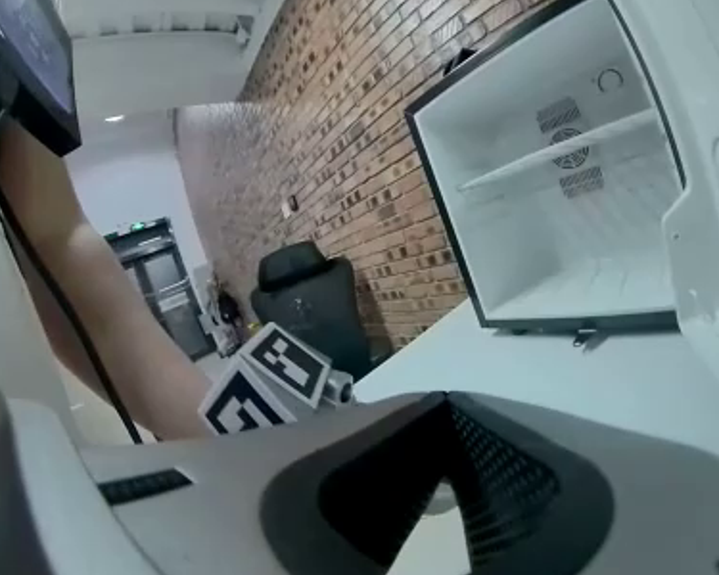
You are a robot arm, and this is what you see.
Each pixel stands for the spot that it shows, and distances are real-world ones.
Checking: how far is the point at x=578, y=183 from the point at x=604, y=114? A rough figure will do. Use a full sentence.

In the real scene, the point at x=578, y=183 and the point at x=604, y=114 are separated by 0.13 meters, point to point.

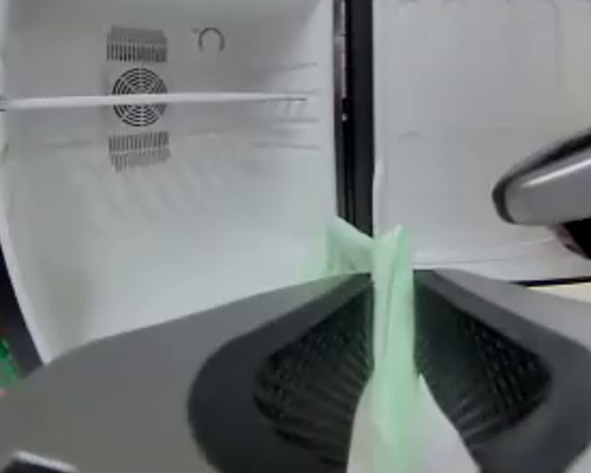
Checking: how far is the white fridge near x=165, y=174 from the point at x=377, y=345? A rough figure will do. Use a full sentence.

In the real scene, the white fridge near x=165, y=174 and the point at x=377, y=345 are separated by 0.38 meters, point to point.

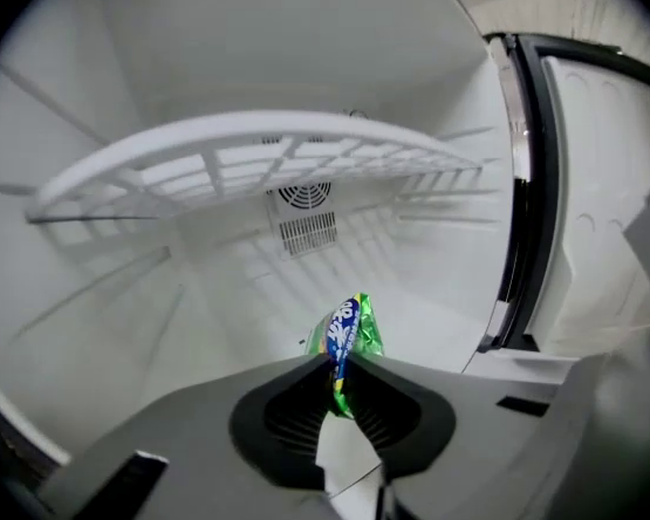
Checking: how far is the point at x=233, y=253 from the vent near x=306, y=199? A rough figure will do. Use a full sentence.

In the real scene, the point at x=233, y=253 and the vent near x=306, y=199 are separated by 0.10 meters, point to point.

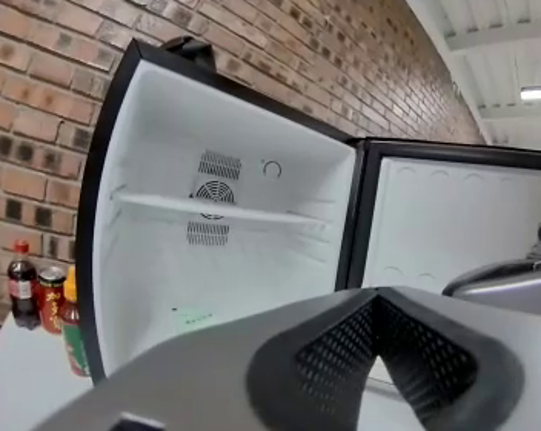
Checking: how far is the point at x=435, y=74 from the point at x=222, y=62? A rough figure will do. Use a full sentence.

In the real scene, the point at x=435, y=74 and the point at x=222, y=62 are separated by 1.55 meters, point to point.

